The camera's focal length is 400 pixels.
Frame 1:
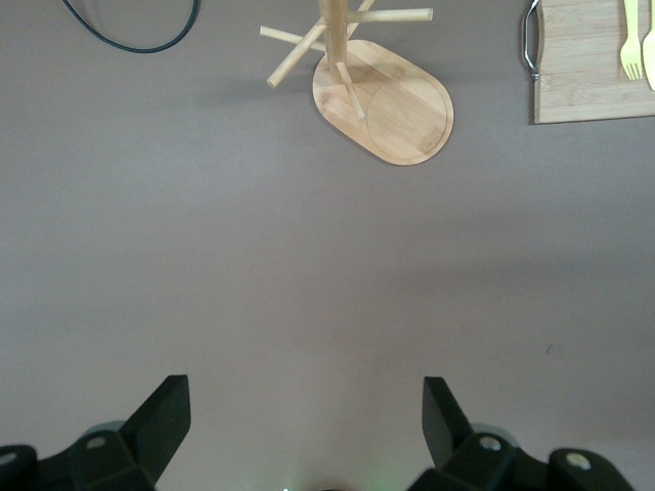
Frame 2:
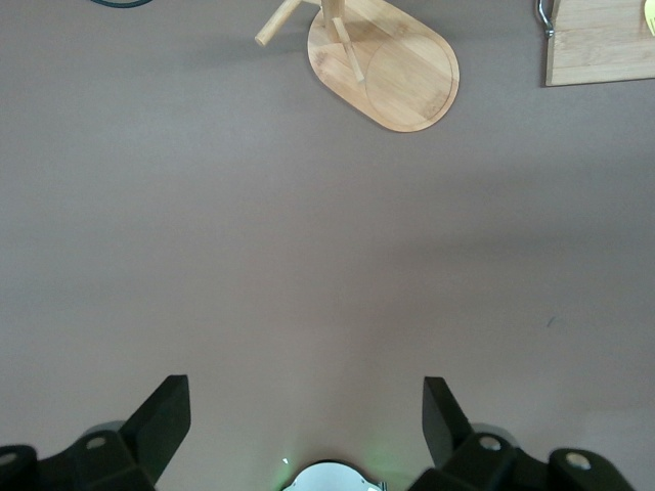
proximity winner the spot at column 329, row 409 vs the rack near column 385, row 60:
rack near column 385, row 60
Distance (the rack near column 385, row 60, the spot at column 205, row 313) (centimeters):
47.4
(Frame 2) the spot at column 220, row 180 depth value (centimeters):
59.8
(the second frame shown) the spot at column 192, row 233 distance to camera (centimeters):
62.0
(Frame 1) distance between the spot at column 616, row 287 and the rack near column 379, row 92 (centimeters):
48.5
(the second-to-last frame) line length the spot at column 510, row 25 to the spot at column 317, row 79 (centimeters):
28.8
